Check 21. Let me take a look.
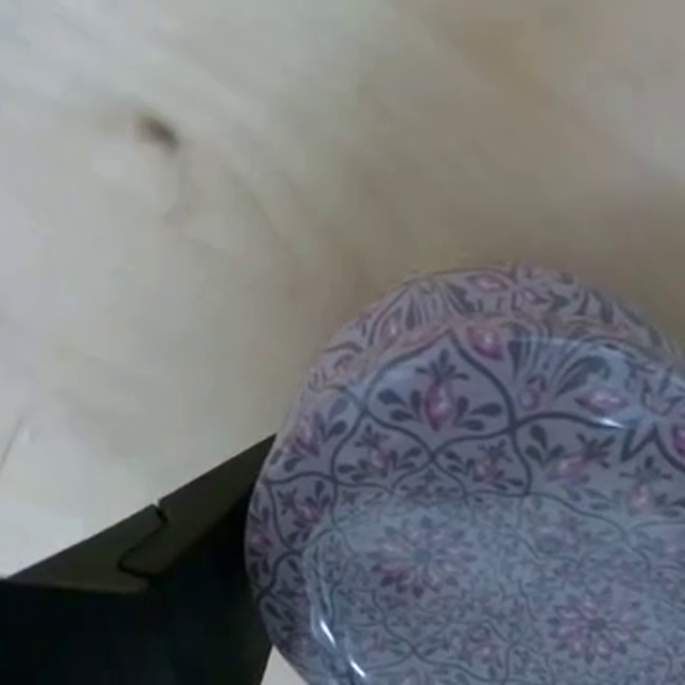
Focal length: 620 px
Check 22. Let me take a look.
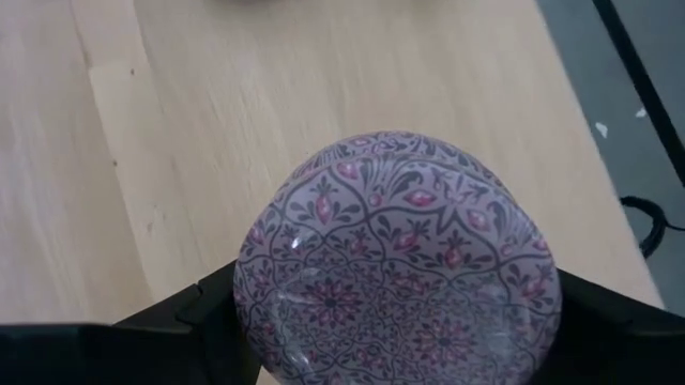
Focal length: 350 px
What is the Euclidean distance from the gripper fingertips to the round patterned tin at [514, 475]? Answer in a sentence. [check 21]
I estimate 5 cm.
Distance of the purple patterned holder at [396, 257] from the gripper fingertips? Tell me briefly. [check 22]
Estimated at 5 cm.
